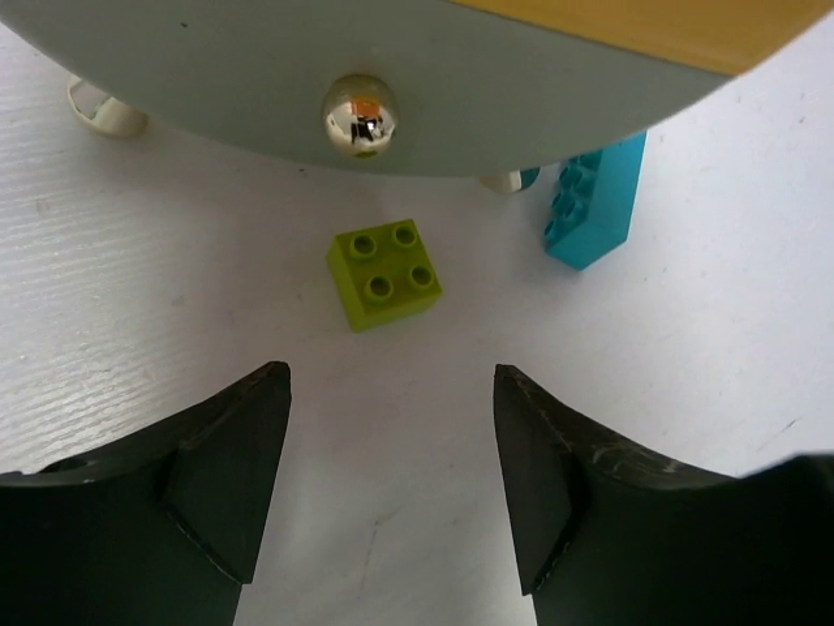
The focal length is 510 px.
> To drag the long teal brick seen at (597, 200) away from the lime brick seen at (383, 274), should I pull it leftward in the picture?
No
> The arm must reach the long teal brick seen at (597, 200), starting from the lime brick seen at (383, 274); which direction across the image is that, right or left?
Right
